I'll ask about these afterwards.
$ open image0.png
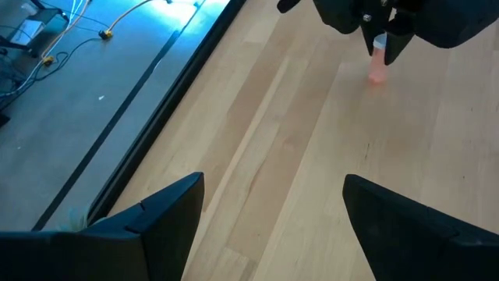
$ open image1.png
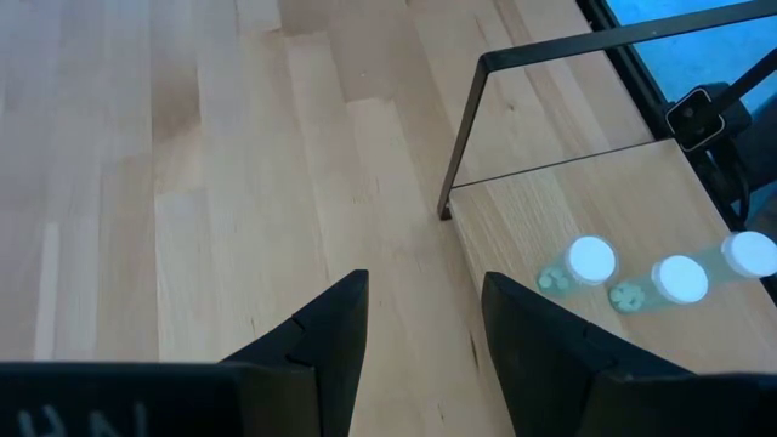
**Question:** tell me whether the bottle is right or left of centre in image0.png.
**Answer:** Right

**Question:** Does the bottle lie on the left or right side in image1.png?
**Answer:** Right

